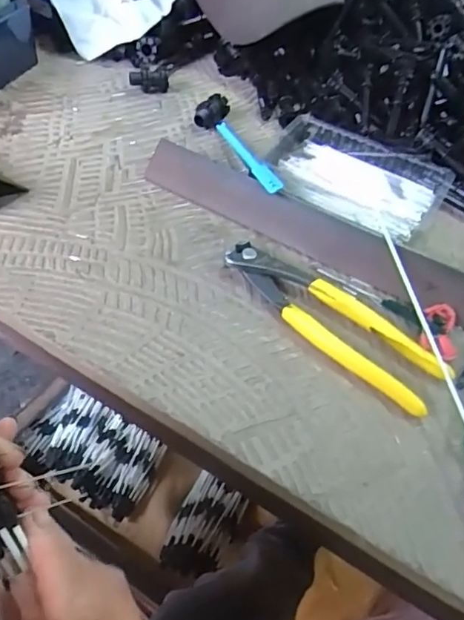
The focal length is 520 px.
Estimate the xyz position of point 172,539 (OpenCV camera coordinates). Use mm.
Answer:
(-99, 380, 862)

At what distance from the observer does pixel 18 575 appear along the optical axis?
0.631 ft

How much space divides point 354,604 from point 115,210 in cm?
65.4

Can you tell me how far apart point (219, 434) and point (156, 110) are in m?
0.352

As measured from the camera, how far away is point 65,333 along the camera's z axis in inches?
12.55

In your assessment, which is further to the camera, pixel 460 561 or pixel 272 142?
pixel 272 142

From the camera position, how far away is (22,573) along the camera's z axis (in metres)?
0.193

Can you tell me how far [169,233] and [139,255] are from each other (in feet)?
0.102

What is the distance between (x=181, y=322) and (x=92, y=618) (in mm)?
186

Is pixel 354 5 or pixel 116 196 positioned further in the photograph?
pixel 354 5

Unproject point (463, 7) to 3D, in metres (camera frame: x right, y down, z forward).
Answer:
(0.236, -0.307, 0.534)

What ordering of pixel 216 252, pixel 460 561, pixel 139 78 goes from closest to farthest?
1. pixel 460 561
2. pixel 216 252
3. pixel 139 78

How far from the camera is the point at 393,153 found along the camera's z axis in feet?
1.502

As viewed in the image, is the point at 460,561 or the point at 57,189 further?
the point at 57,189

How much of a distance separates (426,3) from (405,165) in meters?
0.213

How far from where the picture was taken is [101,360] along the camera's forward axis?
0.308 metres

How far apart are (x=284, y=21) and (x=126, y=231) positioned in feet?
0.920

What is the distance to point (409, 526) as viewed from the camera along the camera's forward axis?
26.3 centimetres

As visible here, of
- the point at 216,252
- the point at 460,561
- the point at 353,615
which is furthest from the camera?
the point at 353,615

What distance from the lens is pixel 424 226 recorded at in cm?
43.0

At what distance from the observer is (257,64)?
544 millimetres

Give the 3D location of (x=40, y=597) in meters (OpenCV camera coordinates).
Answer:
(-0.067, 0.101, 0.183)

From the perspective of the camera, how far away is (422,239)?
1.381 ft
